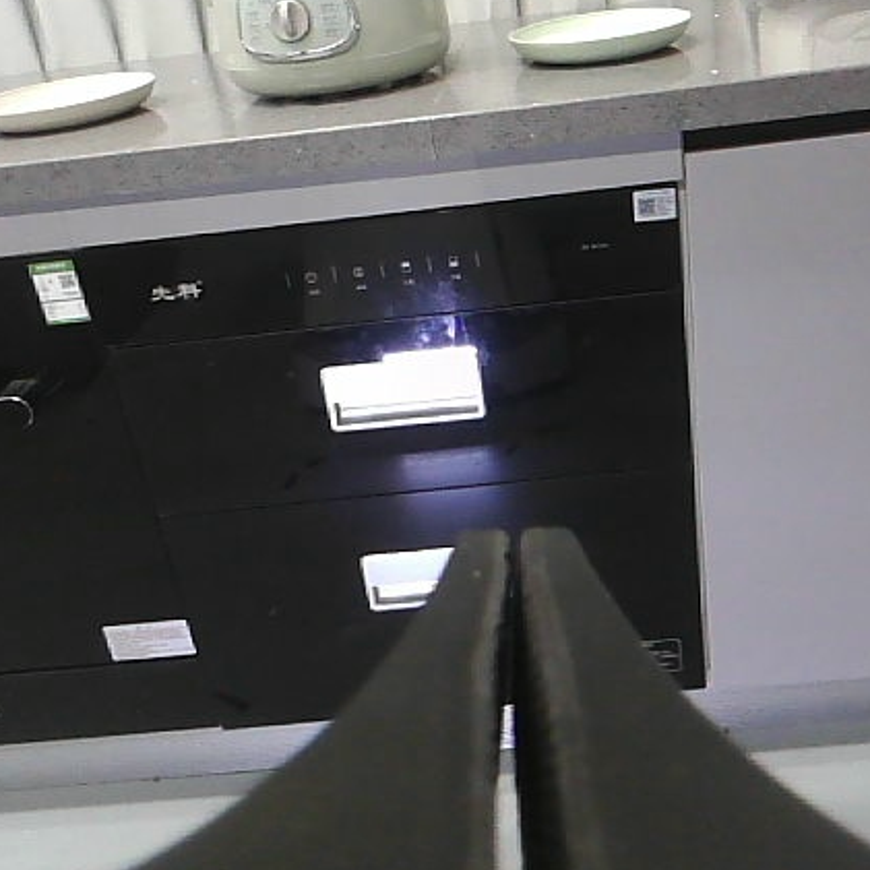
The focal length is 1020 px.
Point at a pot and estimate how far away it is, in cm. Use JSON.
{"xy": [358, 19], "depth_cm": 106.5}
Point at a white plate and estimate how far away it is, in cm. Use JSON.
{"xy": [23, 112], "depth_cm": 104.5}
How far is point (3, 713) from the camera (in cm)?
125.7
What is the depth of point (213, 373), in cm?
107.9
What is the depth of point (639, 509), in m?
1.160
